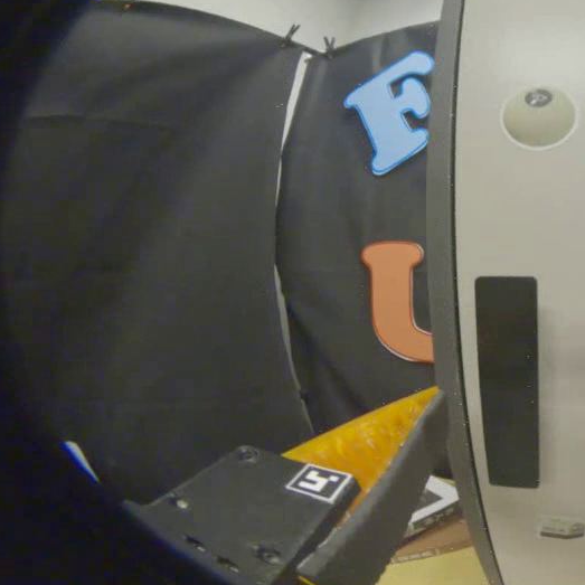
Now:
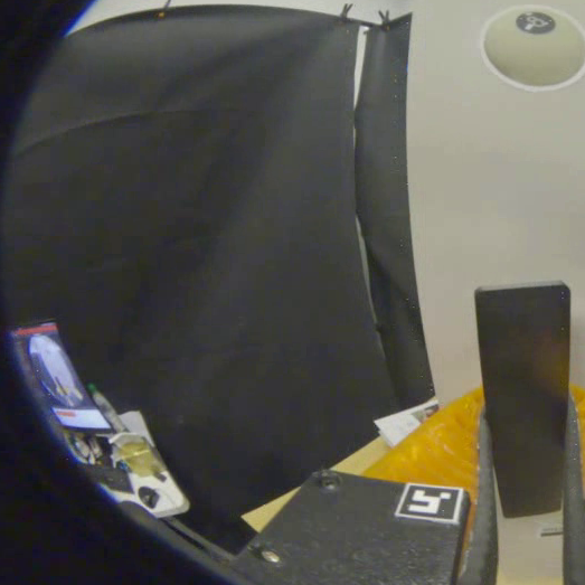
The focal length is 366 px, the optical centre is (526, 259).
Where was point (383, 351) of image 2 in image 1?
[315, 414]
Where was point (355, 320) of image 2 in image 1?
[285, 379]
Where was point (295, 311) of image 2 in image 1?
[225, 366]
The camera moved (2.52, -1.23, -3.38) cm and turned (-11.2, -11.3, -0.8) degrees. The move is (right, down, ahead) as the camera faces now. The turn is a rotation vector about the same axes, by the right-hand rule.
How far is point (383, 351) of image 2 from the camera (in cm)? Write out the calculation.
In image 1: (315, 414)
Lens distortion: too large to triangulate
Estimated depth ≈ 125.2 cm
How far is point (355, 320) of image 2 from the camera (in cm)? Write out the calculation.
In image 1: (285, 379)
Lens distortion: too large to triangulate
Estimated depth ≈ 115.3 cm
